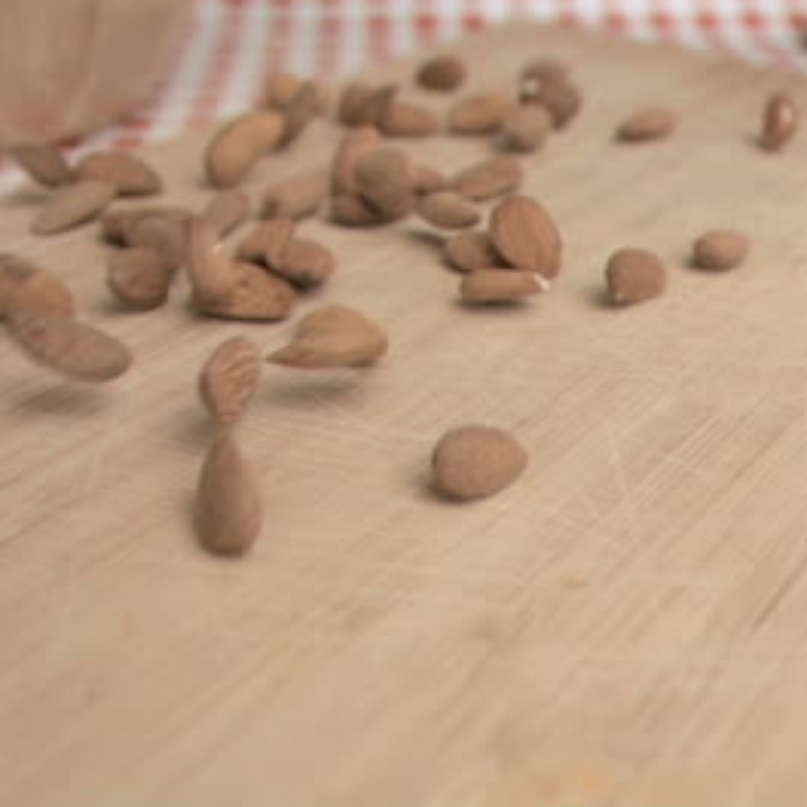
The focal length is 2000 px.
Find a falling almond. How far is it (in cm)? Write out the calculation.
Pixel: (71, 346)
Opposite edges: (10, 325), (126, 368)
Span in the image = sqrt((126 - 10)^2 + (368 - 325)^2) = 124 px
Actual span: about 2.3 cm
Depth = focal length * actual span / span in the image = 2000 * 2.3 / 124 = 37.1 cm
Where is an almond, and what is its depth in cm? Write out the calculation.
Pixel: (227, 502)
Opposite edges: (224, 432), (230, 554)
Span in the image = sqrt((230 - 224)^2 + (554 - 432)^2) = 122 px
Actual span: about 2.0 cm
Depth = focal length * actual span / span in the image = 2000 * 2.0 / 122 = 32.8 cm
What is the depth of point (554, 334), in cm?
39.4
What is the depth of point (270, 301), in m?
0.395
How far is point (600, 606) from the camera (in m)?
0.322
